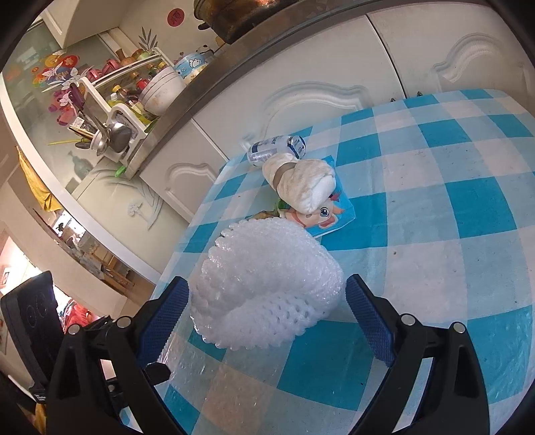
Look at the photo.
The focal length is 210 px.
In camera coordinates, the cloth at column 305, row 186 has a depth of 15 centimetres.
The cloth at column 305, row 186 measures 5 centimetres across.
